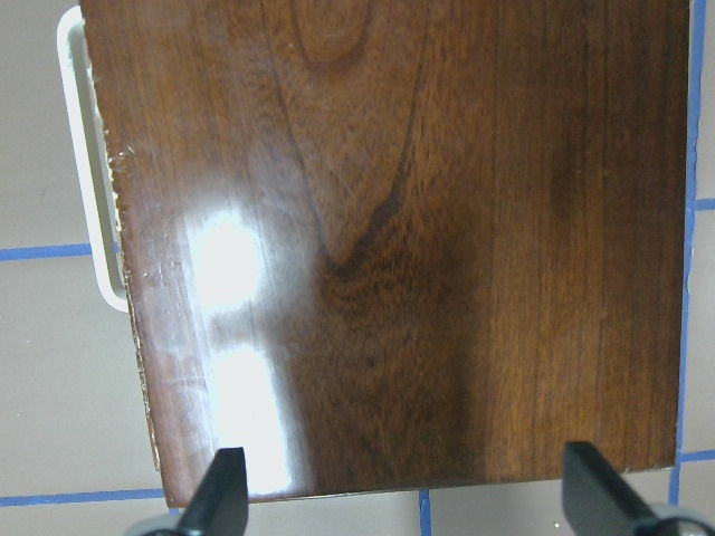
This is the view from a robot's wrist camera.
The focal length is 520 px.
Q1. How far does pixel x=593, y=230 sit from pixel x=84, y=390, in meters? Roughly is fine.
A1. roughly 0.45 m

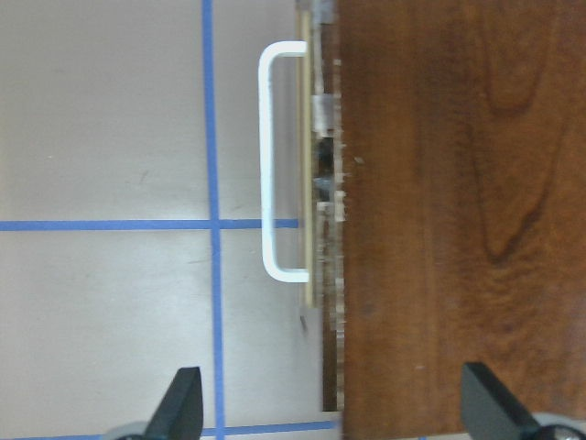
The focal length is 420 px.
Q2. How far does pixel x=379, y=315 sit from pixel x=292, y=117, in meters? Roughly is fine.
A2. roughly 0.25 m

